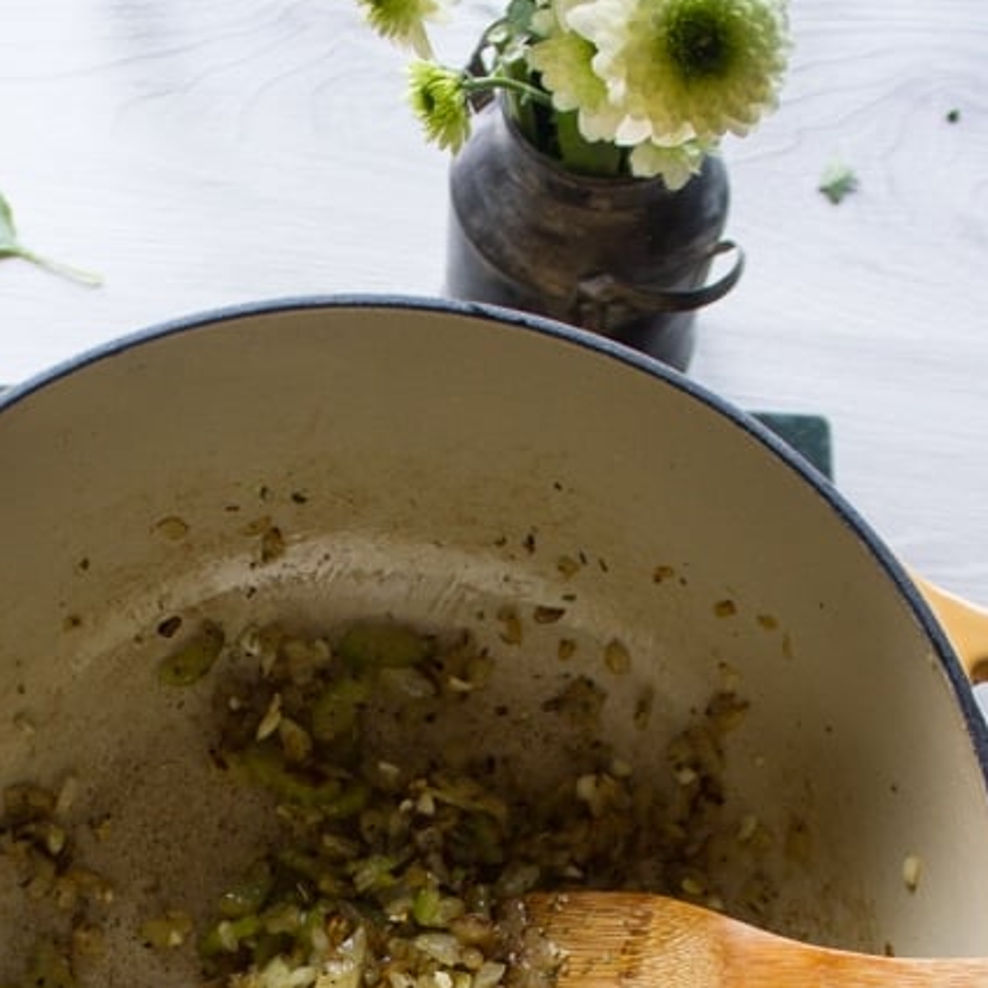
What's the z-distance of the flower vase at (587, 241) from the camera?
about 71.3 centimeters

